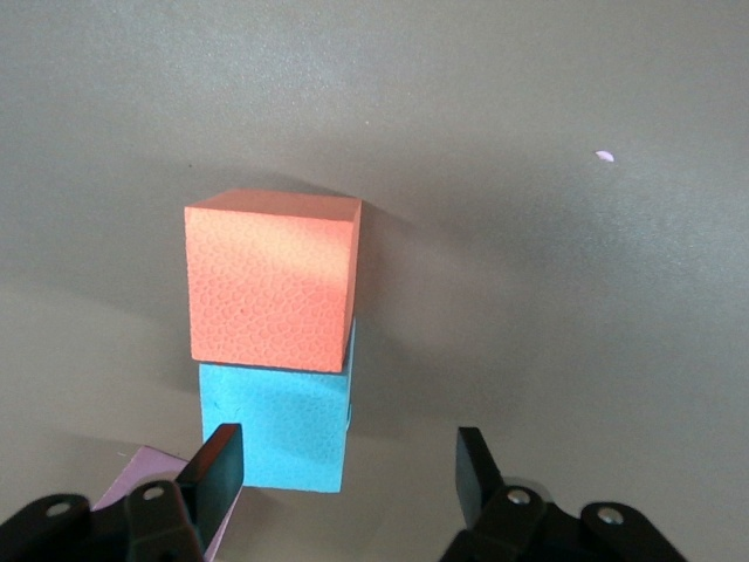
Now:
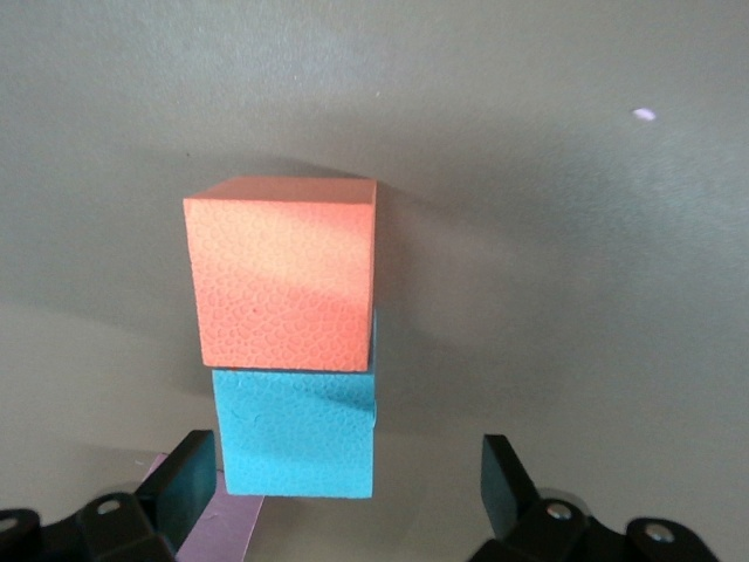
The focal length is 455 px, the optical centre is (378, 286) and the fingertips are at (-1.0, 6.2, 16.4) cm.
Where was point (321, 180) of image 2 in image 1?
[311, 197]
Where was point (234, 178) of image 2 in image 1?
[232, 190]
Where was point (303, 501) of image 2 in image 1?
[276, 496]
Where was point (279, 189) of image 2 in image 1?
[271, 202]
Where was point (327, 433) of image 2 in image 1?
[301, 429]
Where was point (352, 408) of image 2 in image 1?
[326, 406]
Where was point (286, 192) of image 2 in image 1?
[277, 206]
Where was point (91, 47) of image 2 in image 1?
[110, 64]
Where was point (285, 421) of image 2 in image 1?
[263, 414]
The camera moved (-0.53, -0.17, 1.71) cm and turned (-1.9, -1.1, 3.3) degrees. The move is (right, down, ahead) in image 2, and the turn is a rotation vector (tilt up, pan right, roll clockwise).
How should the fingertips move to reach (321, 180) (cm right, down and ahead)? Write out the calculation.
Match in image 1: (311, 197)
Lens distortion: small
Corrected for the turn = (311, 197) rotated by (1.9, 1.1, -3.3) degrees = (314, 185)
Parallax in x = 314 - 321 = -7 px, too small to triangulate
Depth by eye ≈ 18.9 cm
Right of the camera = (x - centre x) × depth / focal length = (321 - 378) × 18.9 / 455 = -2.4 cm
Down from the camera = (y - centre y) × depth / focal length = (180 - 286) × 18.9 / 455 = -4.4 cm
From the fingertips = (right, down, depth) - fingertips = (-2.4, -4.4, 18.9) - (-1.0, 6.2, 16.4) = (-1.4, -10.6, 2.5) cm
Between the fingers? no
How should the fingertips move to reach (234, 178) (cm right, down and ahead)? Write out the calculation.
Match in image 1: (232, 190)
Lens distortion: small
Corrected for the turn = (232, 190) rotated by (1.9, 1.1, -3.3) degrees = (235, 183)
Parallax in y = 183 - 178 = 5 px, too small to triangulate
Depth by eye ≈ 19.1 cm
Right of the camera = (x - centre x) × depth / focal length = (234 - 378) × 19.1 / 455 = -6.0 cm
Down from the camera = (y - centre y) × depth / focal length = (178 - 286) × 19.1 / 455 = -4.5 cm
From the fingertips = (right, down, depth) - fingertips = (-6.0, -4.5, 19.1) - (-1.0, 6.2, 16.4) = (-5.0, -10.7, 2.7) cm
Between the fingers? no
